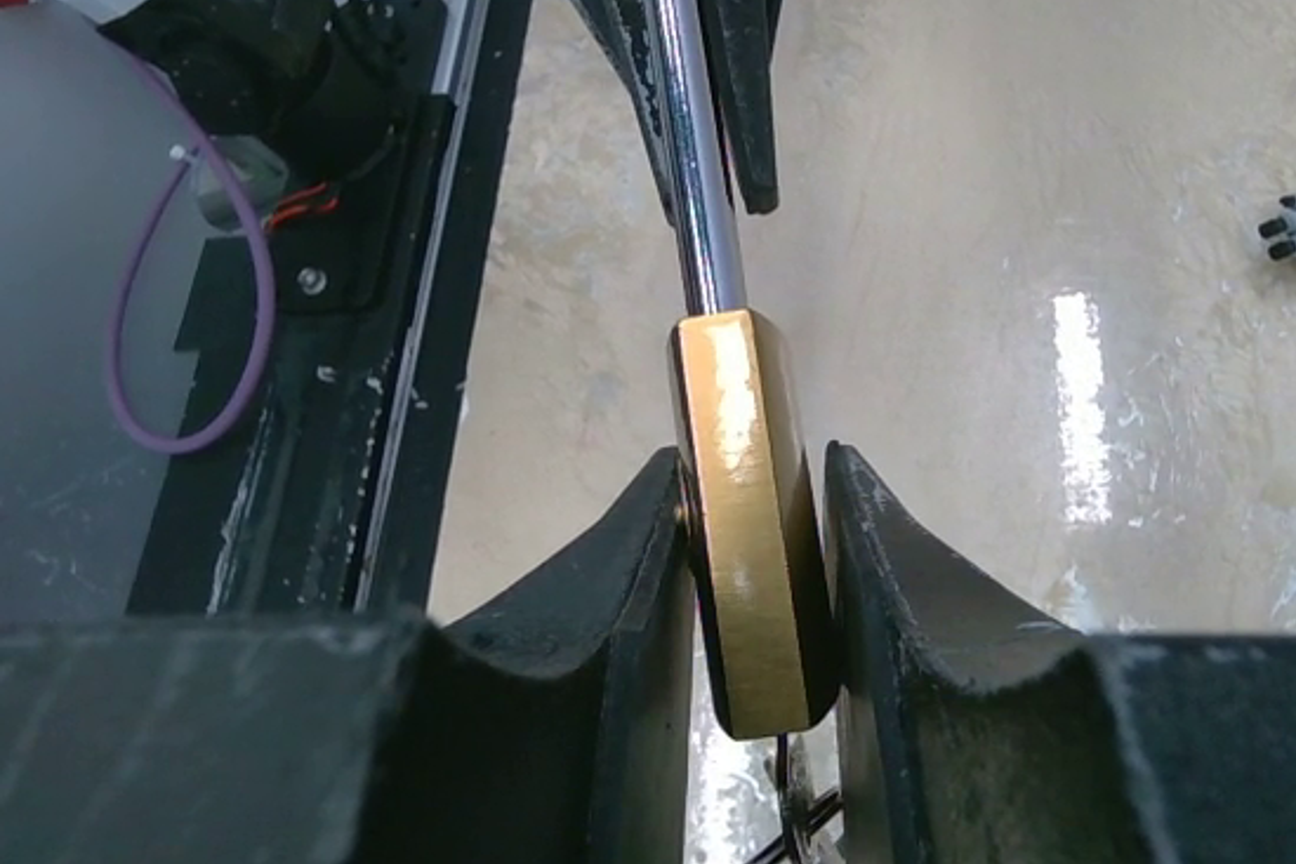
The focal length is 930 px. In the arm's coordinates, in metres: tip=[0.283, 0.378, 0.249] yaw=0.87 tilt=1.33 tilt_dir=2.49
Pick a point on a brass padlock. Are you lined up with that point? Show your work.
Brass padlock: at (750, 479)
Where the gripper would land if lowered straight down: (763, 462)
Gap right in the picture ≈ 0.007 m
Gap up in the picture ≈ -0.015 m
Picture right, in the arm's axes = (cos(yaw), sin(yaw)) = (cos(0.87), sin(0.87)) = (0.645, 0.764)
Picture up, in the arm's axes = (-sin(yaw), cos(yaw)) = (-0.764, 0.645)
Move = gap right * picture right + gap up * picture up = 0.007 * (0.645, 0.764) + (-0.015) * (-0.764, 0.645) = (0.016, -0.004) m
Target = tip + move = (0.283, 0.378) + (0.016, -0.004) = (0.299, 0.374) m
Distance to move = sqrt(0.016^2 + (-0.004)^2) = 0.016 m
Lined up (within 0.02 m)? 0.016 < 0.02, so yes
